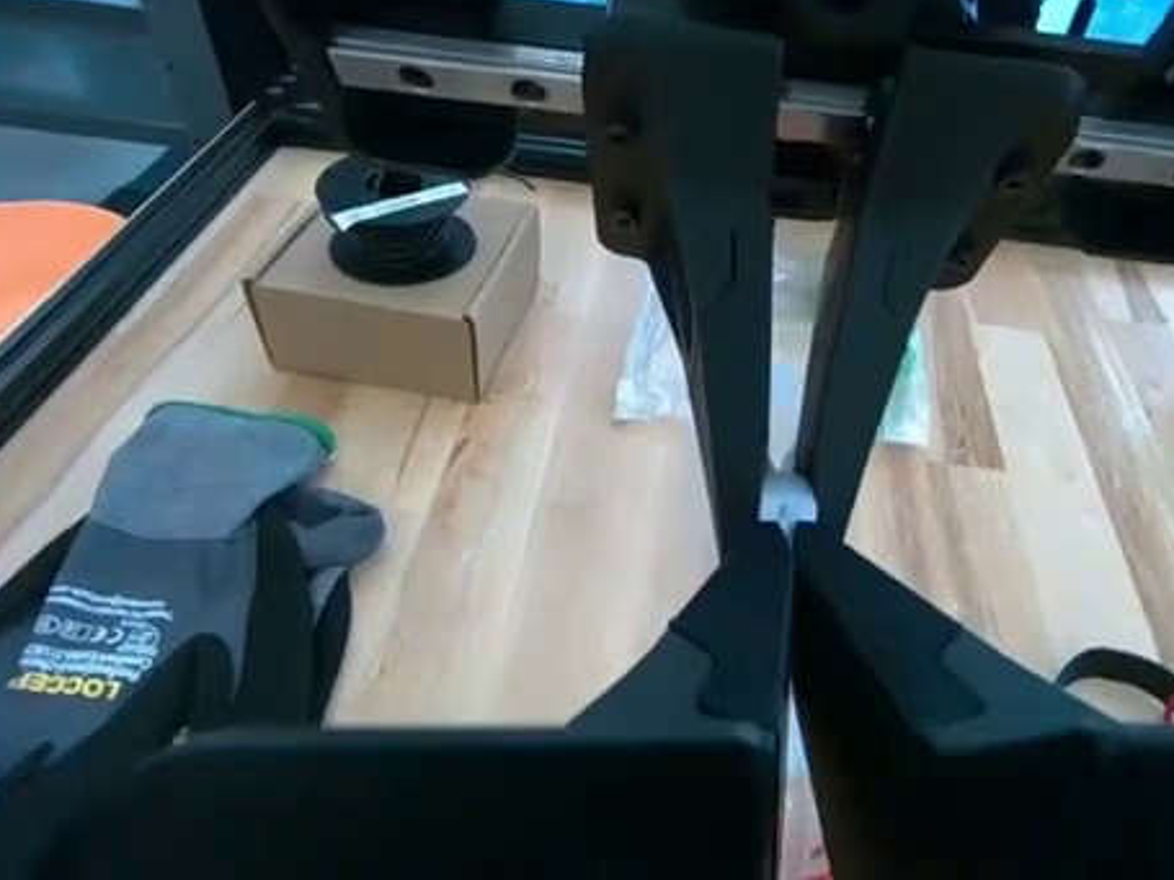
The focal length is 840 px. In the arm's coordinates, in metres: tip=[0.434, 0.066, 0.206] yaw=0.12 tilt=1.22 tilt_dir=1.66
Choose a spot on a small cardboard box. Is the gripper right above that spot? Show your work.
Small cardboard box: pixel (419, 336)
Going straight down, the gripper lands: below the image
Gap right in the image: about -0.135 m
Gap up in the image: about 0.244 m
Image right, in the arm's axes = (cos(yaw), sin(yaw)) = (cos(0.12), sin(0.12)) = (0.993, 0.120)
Image up, in the arm's axes = (-sin(yaw), cos(yaw)) = (-0.120, 0.993)
Move = gap right * image right + gap up * image up = -0.135 * (0.993, 0.120) + 0.244 * (-0.120, 0.993) = (-0.163, 0.226) m
New position = tip + move = (0.434, 0.066) + (-0.163, 0.226) = (0.271, 0.292) m
Distance to move = sqrt((-0.163)^2 + 0.226^2) = 0.279 m
Lined up (within 0.02 m)? 0.279 >= 0.02, so no
